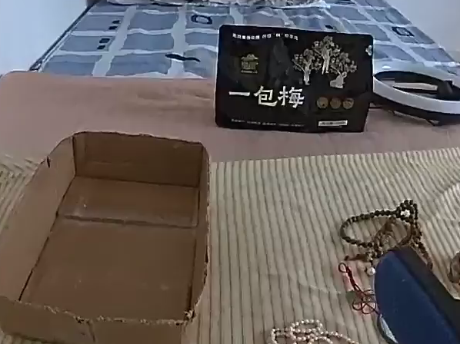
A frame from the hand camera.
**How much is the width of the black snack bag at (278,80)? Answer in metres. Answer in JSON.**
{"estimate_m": 0.148}

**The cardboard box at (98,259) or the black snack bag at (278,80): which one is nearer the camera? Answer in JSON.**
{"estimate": "cardboard box"}

